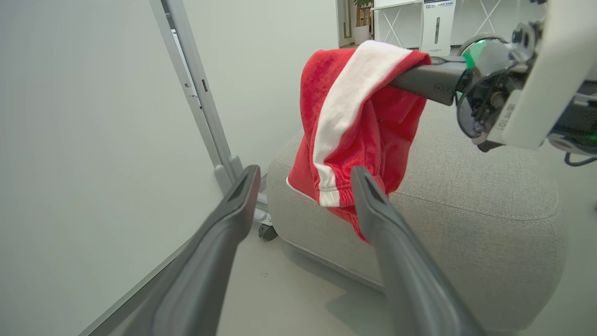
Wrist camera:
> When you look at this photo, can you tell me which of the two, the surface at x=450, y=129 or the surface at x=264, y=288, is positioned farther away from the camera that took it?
the surface at x=264, y=288
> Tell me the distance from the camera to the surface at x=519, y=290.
12.2in
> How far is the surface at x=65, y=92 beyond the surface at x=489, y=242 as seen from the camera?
4.3in
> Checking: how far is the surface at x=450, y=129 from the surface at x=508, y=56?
15.6in
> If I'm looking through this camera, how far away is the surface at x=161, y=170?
23.9in
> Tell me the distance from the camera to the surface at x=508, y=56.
4.6in
